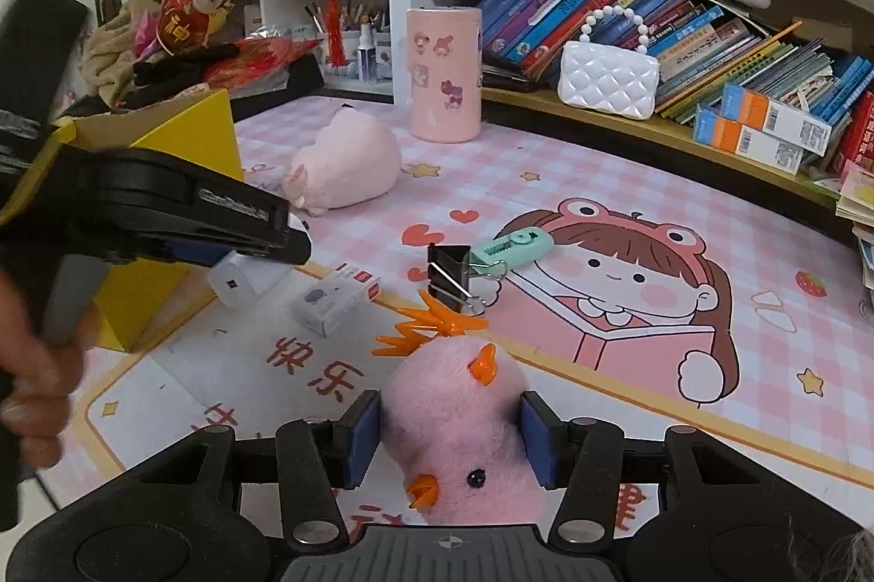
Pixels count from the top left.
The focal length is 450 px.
If a grayscale depth render shows close things white and distant things black, which would be whiter, the pink plush chick or the black binder clip located at (452, 279)?
Answer: The pink plush chick
Which side of the white quilted purse would I tap, left or right as seen in the image, to move it farther from the black binder clip located at (452, 279)?
Answer: Left
Towing the pink plush chick and the mint-green clip located at (512, 246) away from the lens together, is the pink plush chick the trailing one?
Answer: Yes
If the wrist camera were rolled a full turn about its viewing axis before the shot, which side of the white quilted purse would the tall pink cup appear on, left or right?
Answer: Left
If the picture were flipped upside down, would the black binder clip located at (452, 279) be below the tall pink cup?
Answer: No
Which would be harder to squeeze onto a nearly full shelf, the small white carton located at (337, 300) or the tall pink cup?
Answer: The tall pink cup
